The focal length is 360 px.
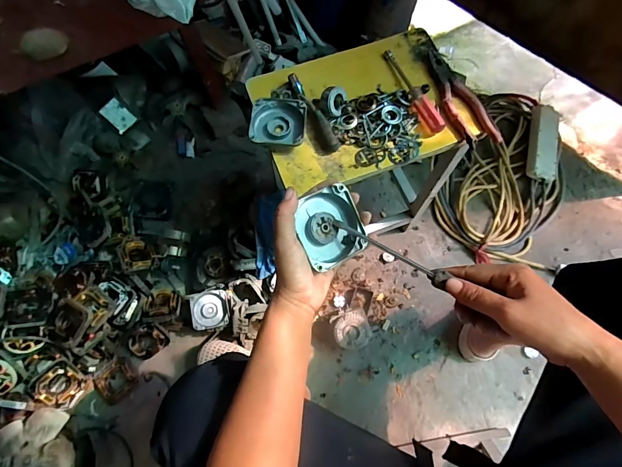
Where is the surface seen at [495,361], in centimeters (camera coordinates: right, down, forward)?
(42.4, 29.4, 82.3)

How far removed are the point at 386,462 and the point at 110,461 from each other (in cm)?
63.3

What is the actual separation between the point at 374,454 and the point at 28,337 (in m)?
0.742

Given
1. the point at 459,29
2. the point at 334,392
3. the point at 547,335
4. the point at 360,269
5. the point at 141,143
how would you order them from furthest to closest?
the point at 459,29 > the point at 141,143 > the point at 360,269 > the point at 334,392 > the point at 547,335

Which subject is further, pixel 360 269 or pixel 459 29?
pixel 459 29

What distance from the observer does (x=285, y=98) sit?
550 mm

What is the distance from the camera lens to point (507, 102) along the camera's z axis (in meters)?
1.091

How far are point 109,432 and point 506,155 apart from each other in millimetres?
1204

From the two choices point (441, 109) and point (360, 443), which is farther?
point (441, 109)

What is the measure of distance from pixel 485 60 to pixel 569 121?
33.5cm

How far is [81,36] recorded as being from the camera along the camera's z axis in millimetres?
441

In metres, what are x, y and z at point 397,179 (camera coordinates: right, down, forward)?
(0.213, -0.134, 0.884)

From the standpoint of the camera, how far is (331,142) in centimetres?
52.7

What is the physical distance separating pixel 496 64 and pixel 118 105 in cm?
121.9

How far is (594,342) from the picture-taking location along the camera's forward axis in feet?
0.942

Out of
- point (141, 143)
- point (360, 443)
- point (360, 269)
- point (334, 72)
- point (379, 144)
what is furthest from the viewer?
point (141, 143)

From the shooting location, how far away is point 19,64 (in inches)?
17.44

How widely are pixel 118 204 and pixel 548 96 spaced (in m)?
1.354

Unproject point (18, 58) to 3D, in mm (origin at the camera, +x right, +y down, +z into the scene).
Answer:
(-355, -211, 434)

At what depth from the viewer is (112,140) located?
1.037 metres

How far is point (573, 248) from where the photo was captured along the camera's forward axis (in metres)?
0.936

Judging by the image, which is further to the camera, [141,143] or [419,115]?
[141,143]

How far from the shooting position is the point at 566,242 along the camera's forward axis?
37.17 inches
